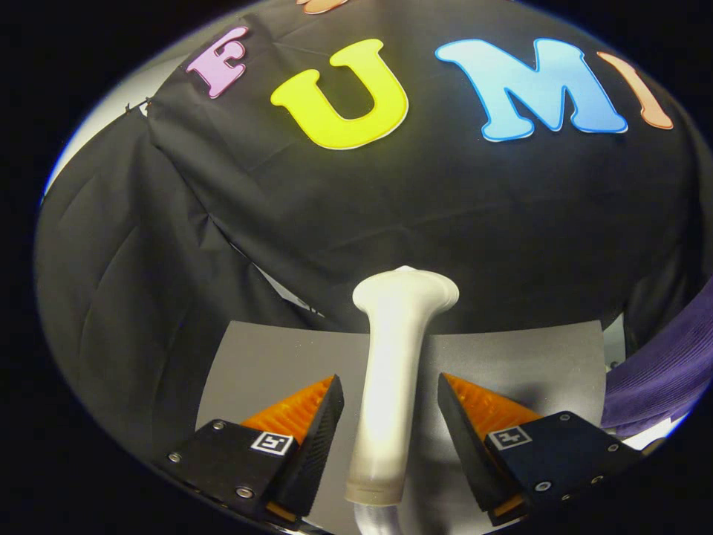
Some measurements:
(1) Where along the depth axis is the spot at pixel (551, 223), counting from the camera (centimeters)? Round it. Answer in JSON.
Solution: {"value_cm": 43}
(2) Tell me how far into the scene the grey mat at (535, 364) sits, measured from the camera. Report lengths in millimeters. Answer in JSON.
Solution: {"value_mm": 132}
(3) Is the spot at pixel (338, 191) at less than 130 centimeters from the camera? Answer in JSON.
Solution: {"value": true}
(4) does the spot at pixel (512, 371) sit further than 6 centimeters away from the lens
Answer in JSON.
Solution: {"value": true}
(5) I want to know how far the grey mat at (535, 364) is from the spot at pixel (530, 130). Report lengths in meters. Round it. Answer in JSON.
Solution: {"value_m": 0.48}
